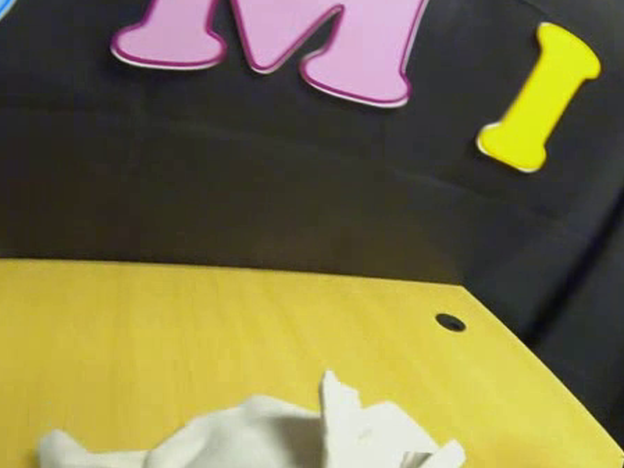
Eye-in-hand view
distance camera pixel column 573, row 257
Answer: 691 mm
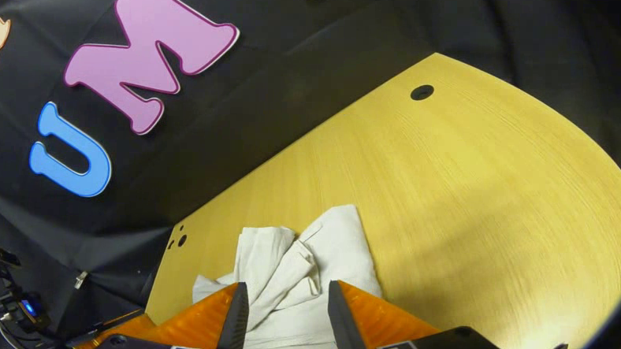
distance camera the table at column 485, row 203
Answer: 243 mm
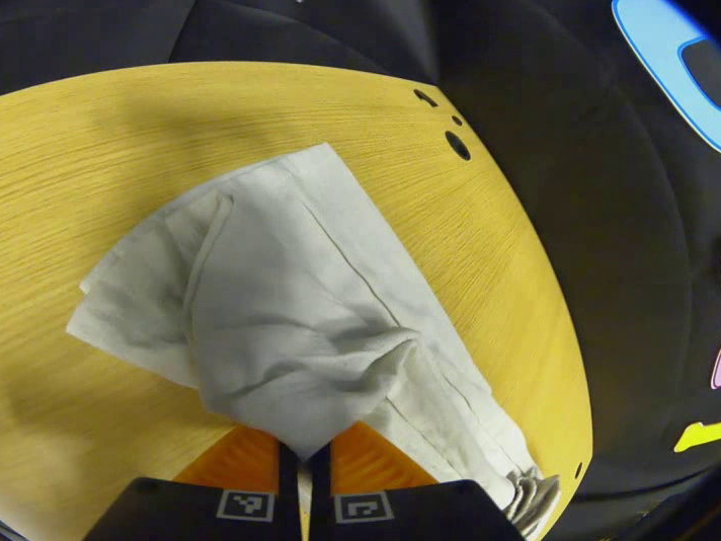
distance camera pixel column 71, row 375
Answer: 78 mm
